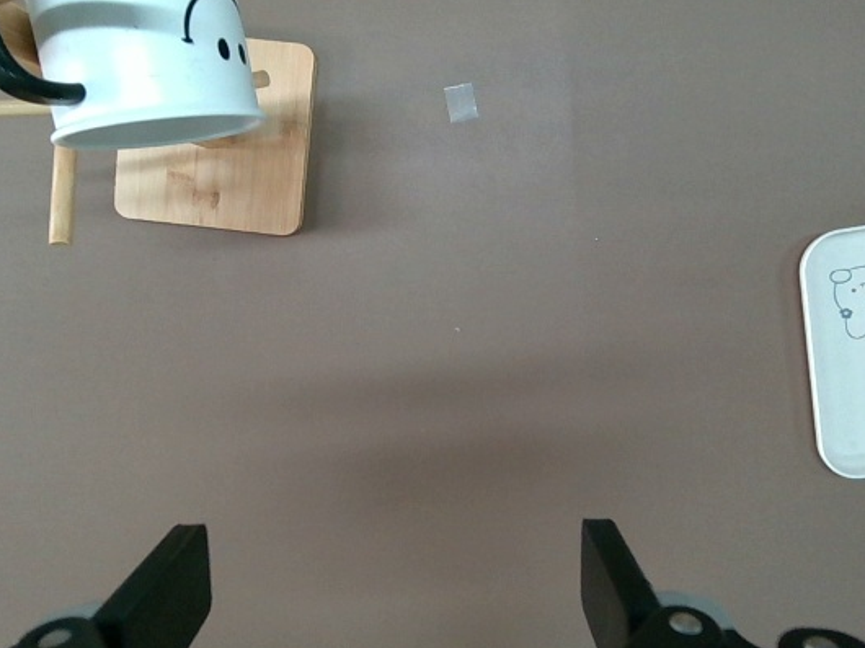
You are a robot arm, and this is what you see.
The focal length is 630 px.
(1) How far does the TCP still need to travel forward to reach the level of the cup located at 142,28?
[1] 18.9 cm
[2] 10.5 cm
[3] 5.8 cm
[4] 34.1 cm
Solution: [2]
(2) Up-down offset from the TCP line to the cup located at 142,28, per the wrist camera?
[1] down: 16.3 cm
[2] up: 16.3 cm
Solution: [2]
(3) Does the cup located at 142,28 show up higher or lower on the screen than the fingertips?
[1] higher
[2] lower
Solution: [1]
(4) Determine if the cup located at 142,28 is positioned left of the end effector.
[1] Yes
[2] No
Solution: [1]
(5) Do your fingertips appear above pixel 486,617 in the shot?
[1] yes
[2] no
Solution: [1]
